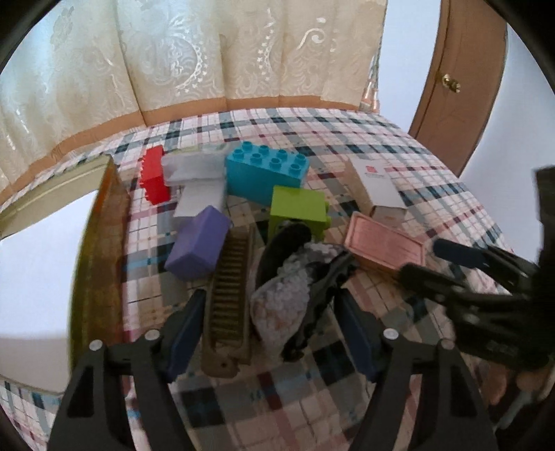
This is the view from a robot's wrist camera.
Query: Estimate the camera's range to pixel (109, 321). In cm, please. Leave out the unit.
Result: 9.5
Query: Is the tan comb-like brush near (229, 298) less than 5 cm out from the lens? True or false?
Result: False.
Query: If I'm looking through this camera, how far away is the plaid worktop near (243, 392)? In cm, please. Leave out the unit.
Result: 9.6
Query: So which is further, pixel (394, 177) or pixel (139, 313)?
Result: pixel (394, 177)
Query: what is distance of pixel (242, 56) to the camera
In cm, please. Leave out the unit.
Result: 24.8
